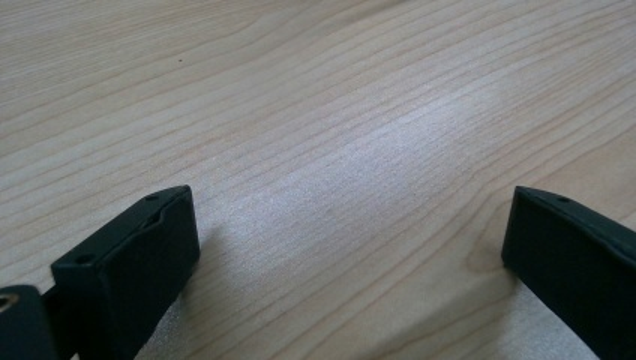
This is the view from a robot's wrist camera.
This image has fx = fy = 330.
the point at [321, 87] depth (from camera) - 12.9 centimeters
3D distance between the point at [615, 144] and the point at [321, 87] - 11.0 centimeters
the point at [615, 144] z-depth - 11.8 centimeters
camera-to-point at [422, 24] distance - 14.5 centimeters
